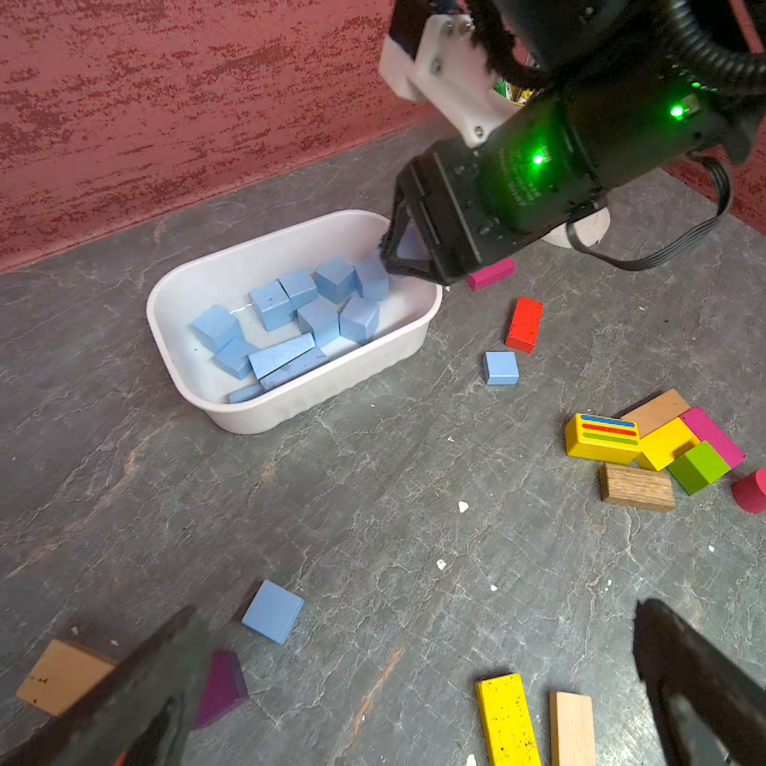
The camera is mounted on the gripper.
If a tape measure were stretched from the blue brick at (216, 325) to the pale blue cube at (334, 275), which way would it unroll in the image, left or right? right
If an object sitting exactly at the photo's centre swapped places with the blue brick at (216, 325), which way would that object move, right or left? left
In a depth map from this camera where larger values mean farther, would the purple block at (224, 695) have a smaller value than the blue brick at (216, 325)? yes
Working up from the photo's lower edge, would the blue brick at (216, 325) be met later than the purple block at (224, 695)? yes
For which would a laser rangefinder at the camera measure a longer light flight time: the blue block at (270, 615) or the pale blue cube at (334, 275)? the pale blue cube
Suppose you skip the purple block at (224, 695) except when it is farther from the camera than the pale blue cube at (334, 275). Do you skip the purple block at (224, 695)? yes
